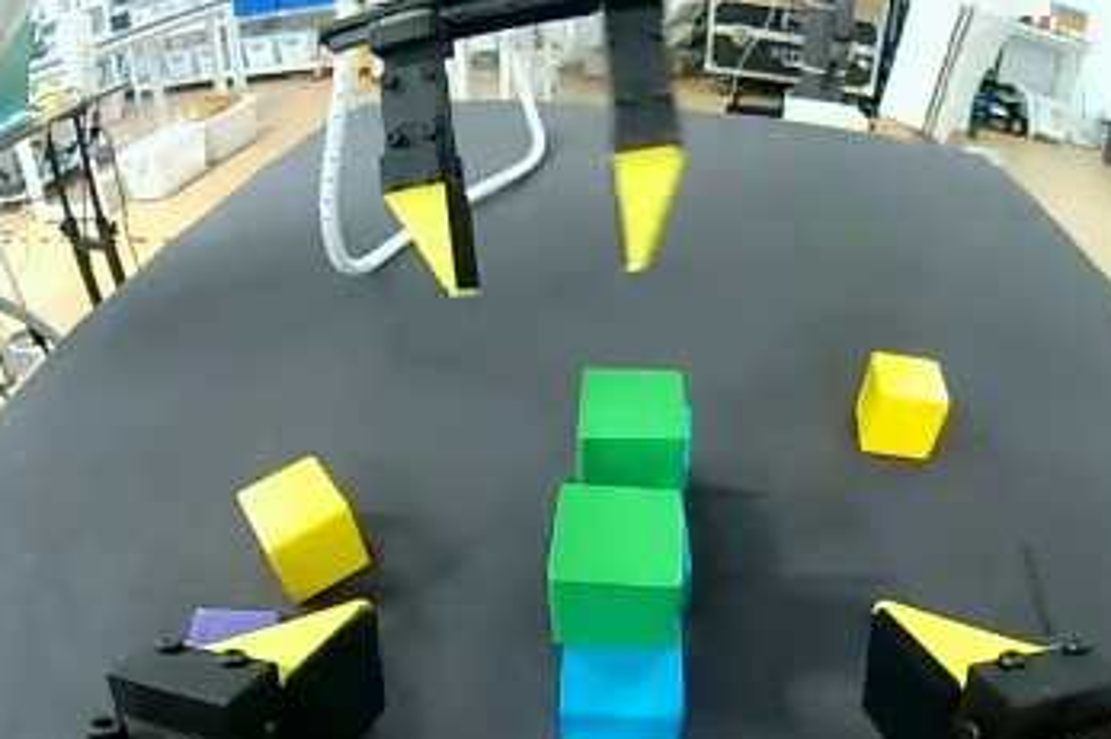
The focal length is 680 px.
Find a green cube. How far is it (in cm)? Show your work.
Pixel: (616, 542)
Opposite edges: (549, 566), (683, 566)
Apparent span = 683 - 549 = 134 px
True span ~ 3.0 cm
Distance from the camera = focal length * true span / apparent span = 680 * 3.0 / 134 = 15.2 cm
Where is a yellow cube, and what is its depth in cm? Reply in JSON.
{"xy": [296, 510], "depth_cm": 18.5}
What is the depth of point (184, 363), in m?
0.283
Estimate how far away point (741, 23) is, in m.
3.359
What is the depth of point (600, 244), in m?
0.395
